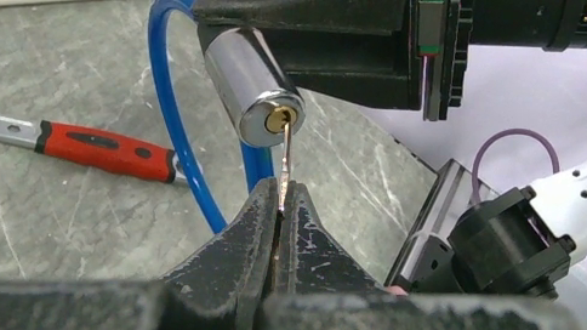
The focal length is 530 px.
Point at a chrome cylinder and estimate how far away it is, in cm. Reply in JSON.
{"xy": [261, 98], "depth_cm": 16.8}
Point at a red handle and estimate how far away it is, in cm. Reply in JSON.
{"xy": [92, 147], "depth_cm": 40.9}
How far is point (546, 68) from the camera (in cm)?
63.3
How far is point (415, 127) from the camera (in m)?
0.73
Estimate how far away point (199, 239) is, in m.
0.42
